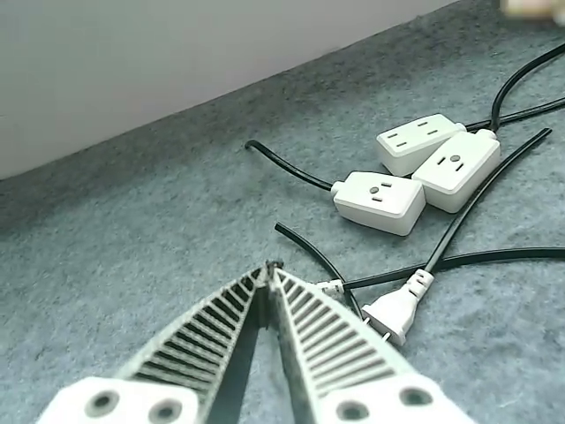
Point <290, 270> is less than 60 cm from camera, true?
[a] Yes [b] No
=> [a]
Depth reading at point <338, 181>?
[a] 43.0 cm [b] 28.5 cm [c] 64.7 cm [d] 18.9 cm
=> [b]
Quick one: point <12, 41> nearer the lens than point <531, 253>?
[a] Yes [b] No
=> [b]
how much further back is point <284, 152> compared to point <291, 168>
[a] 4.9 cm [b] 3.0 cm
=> [a]
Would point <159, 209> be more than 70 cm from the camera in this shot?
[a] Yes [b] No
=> [b]
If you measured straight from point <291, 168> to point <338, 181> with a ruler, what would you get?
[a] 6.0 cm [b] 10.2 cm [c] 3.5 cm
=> [c]
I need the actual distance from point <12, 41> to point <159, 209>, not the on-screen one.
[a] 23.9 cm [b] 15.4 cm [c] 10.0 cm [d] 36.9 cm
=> [a]
